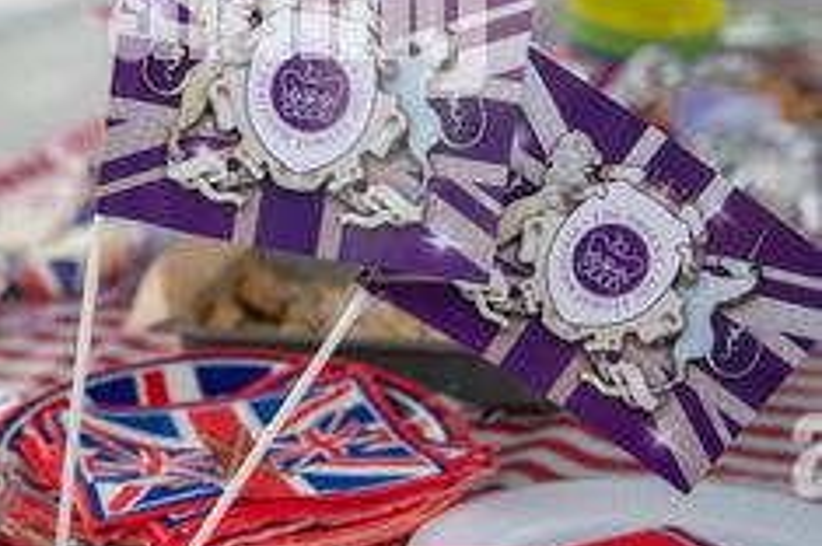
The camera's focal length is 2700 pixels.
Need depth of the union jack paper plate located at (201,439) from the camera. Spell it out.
One thousand two hundred ninety-seven millimetres.
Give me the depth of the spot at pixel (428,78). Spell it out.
One thousand sixty-eight millimetres.
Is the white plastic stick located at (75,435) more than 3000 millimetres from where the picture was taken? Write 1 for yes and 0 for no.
0
